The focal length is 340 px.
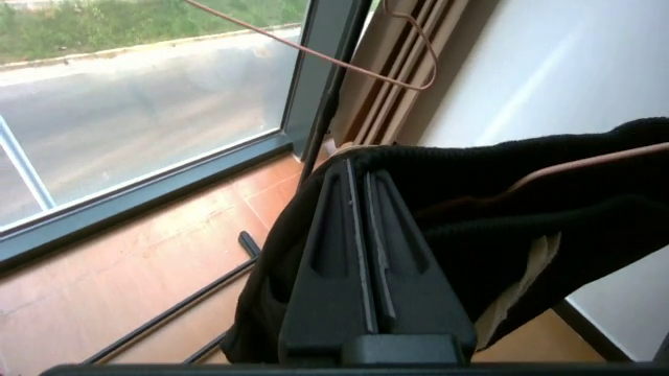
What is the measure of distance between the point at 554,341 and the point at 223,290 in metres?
1.365

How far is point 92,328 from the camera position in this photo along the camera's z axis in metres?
0.989

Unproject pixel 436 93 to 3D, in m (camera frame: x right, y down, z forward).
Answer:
(0.458, -0.420, 1.471)

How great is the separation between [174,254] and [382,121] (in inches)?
37.85

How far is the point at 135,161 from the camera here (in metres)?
1.235

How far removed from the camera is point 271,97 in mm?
1442

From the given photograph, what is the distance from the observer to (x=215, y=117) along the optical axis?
1.324 m

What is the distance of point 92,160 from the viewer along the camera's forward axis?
112.7 cm

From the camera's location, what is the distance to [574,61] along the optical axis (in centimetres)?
115.7

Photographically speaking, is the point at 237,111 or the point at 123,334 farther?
the point at 237,111

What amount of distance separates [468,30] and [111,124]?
1301 millimetres

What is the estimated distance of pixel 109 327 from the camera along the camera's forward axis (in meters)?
1.002

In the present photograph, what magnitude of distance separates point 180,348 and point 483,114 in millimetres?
1439

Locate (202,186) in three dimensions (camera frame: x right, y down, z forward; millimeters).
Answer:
(-520, -14, 1371)

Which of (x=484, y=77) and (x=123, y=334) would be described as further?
(x=484, y=77)

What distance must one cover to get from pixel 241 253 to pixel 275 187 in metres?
0.344

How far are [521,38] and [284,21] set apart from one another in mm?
858

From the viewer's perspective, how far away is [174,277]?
1.137m

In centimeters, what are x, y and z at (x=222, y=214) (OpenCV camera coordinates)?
(-42.5, 9.6, 132.7)

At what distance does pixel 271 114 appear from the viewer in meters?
1.518
